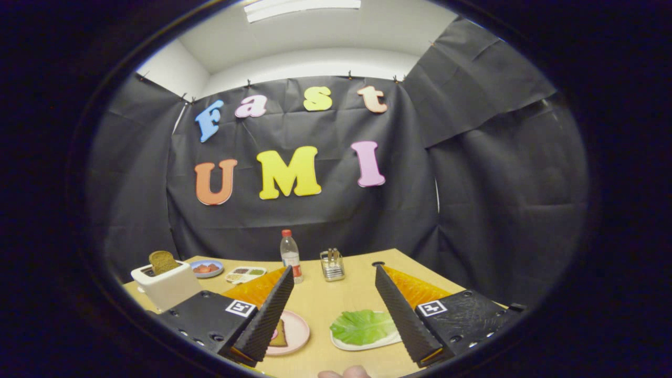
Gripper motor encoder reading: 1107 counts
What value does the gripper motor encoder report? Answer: The gripper motor encoder reports 1107 counts.
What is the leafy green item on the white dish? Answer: It is a piece of lettuce.
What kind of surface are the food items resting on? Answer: They are on a light wood-coloured table.
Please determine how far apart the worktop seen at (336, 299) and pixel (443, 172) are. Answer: around 93.4 cm
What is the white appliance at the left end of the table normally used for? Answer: Toasting bread
